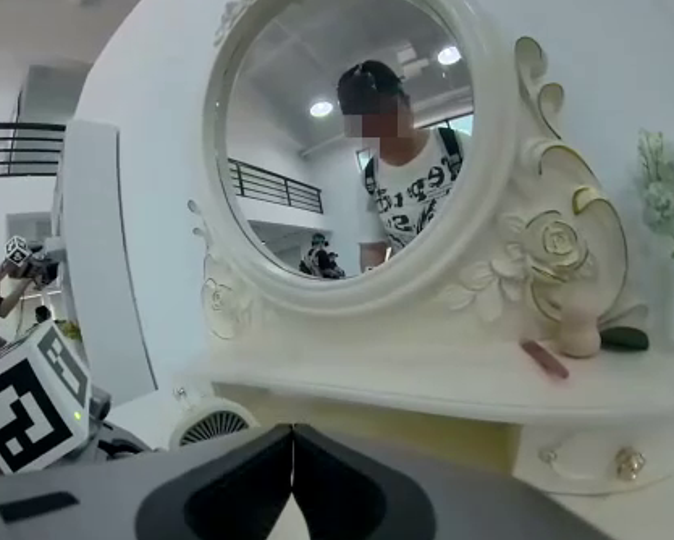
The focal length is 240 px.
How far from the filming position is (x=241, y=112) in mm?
436

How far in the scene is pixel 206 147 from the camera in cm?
43.0

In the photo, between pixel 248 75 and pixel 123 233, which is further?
pixel 123 233

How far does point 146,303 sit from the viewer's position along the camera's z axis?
0.745 metres

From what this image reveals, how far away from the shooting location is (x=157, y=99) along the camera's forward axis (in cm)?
57.5

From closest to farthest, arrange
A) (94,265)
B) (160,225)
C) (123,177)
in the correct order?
(160,225) → (94,265) → (123,177)

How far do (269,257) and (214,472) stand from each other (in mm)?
380

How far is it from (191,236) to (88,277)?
0.645m

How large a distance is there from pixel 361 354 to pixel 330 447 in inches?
9.92

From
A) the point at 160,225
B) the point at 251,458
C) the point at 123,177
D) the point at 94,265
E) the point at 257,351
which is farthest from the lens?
the point at 123,177

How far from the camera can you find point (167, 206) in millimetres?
565

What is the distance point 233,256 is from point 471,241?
0.360 metres

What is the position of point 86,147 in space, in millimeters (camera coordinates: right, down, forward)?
(-1046, -585, 685)

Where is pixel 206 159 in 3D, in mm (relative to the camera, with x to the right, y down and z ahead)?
(-253, -231, 430)

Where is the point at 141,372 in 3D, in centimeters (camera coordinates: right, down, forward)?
(-82.9, 43.0, 78.0)

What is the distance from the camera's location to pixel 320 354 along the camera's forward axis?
0.347m

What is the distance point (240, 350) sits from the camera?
42.4cm

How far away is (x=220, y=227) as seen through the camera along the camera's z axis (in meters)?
0.423

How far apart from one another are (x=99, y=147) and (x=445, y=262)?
1361 mm

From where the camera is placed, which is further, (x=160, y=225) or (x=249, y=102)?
(x=160, y=225)

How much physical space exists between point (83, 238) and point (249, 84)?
0.886 meters

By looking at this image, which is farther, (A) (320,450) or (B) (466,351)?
(B) (466,351)

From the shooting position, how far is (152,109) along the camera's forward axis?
598mm
